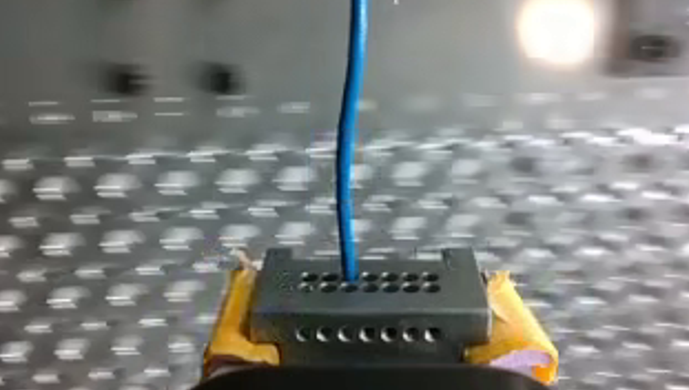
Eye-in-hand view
(1) What's the as-the-crow-flies distance from the surface at (382, 120) to the surface at (628, 298)? Reply in plain English.
Solution: Roughly 11.6 centimeters.
(2) What's the as-the-crow-flies distance from the surface at (38, 16) to the surface at (280, 165)? Reply in plain English.
Solution: Roughly 8.8 centimeters.
(3) What's the as-the-crow-flies distance from the surface at (437, 291) to the surface at (388, 9)? Reply in plain English.
Solution: Roughly 12.2 centimeters.
(4) Seen from the camera, which is farther off, the surface at (628, 298) or the surface at (388, 9)? Reply in plain English.
Solution: That's the surface at (628, 298).
